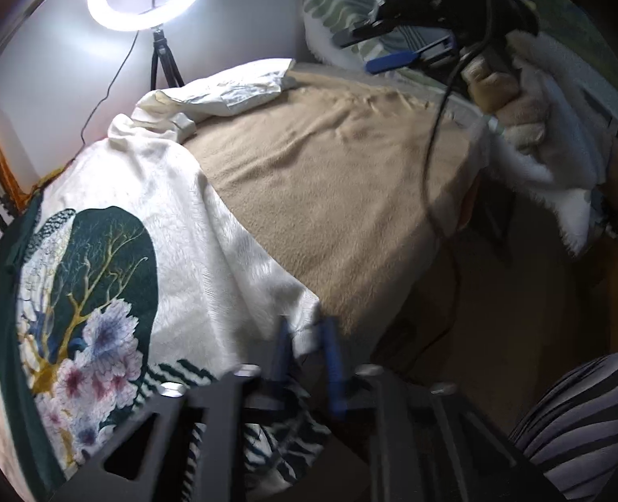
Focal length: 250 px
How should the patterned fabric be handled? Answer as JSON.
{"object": "patterned fabric", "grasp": "pinch an edge or corner gently", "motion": "move slowly and keep it smooth", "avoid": "pulling hard or snagging"}
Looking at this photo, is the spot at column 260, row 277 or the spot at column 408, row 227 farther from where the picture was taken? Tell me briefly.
The spot at column 408, row 227, I'd say.
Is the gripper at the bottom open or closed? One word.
Open
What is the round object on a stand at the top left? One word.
Light
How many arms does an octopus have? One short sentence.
An octopus has eight arms.
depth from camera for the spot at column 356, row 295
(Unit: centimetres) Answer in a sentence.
It's about 12.2 cm away.
